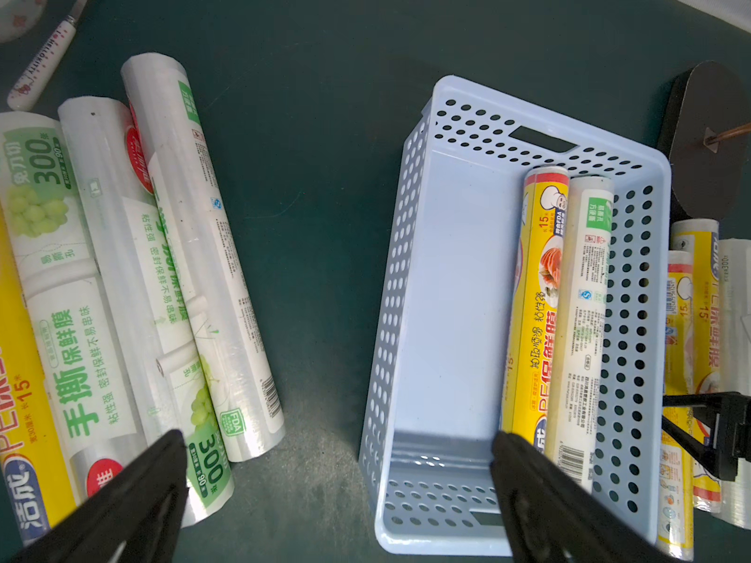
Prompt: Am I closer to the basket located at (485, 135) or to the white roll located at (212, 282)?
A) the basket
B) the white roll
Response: B

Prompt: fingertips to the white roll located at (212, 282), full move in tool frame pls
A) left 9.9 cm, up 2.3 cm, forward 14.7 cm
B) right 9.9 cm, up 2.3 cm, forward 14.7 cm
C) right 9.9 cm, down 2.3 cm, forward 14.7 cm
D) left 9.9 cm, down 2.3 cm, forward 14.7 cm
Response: D

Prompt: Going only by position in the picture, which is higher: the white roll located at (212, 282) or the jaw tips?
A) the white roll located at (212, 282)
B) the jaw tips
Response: A

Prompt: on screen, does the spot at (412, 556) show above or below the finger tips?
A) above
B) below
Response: B

